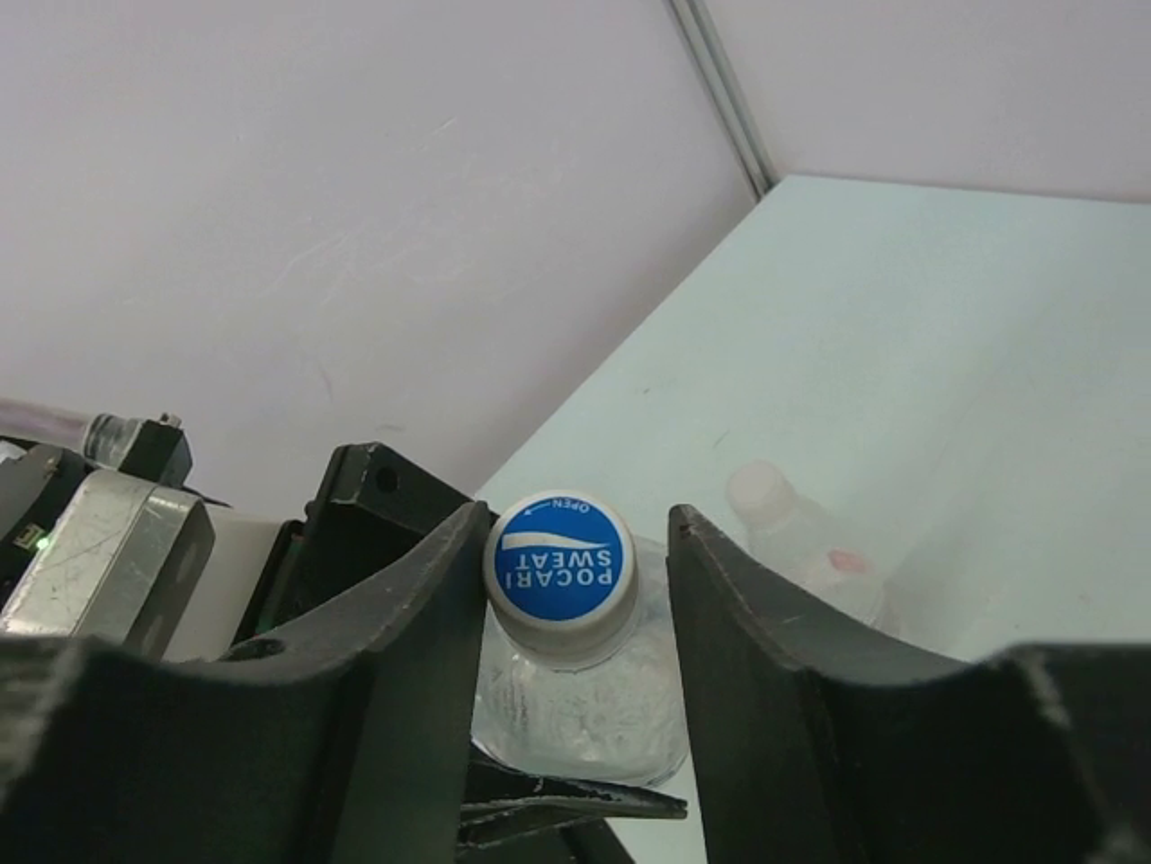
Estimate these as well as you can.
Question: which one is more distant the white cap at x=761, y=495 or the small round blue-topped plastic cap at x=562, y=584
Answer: white cap

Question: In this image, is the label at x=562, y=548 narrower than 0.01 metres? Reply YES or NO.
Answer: NO

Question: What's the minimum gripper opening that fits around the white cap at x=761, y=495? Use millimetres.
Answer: 30

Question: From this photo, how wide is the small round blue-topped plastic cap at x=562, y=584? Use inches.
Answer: 1.1

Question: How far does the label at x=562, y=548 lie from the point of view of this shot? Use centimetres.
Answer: 13.0

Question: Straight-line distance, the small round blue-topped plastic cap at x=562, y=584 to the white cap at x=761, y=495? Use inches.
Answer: 10.0

